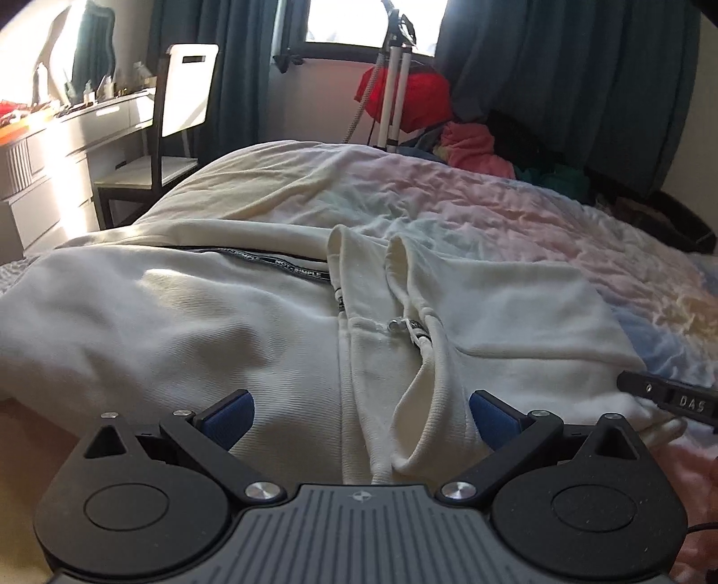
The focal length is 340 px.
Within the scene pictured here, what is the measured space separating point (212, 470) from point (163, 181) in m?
1.360

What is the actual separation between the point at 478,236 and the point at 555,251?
5.74 inches

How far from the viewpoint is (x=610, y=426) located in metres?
0.075

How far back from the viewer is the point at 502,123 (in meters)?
1.323

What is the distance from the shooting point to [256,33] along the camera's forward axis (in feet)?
3.778

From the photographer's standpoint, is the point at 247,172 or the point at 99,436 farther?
the point at 247,172

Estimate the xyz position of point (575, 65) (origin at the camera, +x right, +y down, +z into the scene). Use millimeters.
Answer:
(1079, -1245, 1076)

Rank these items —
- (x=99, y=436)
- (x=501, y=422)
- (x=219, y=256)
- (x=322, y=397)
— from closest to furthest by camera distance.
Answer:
(x=99, y=436) → (x=501, y=422) → (x=322, y=397) → (x=219, y=256)

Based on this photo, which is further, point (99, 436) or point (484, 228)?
point (484, 228)

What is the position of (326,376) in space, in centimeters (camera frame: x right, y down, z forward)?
(-2.0, 3.6, 18.4)

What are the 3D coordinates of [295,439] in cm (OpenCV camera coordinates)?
(-3.3, 6.4, 15.8)

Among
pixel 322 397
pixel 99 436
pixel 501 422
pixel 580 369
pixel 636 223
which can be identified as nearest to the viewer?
pixel 99 436

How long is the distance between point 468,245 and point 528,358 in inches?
9.24

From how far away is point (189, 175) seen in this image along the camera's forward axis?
1226mm

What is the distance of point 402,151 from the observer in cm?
136.7

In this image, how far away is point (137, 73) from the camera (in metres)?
1.039

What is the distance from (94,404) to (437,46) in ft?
5.554

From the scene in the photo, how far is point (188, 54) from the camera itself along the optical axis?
80.1 centimetres

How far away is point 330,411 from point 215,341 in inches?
3.01

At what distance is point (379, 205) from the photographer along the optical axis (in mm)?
457

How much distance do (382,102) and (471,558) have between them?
4.671 ft

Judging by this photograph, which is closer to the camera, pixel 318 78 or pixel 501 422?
pixel 501 422

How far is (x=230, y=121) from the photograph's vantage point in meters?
1.430
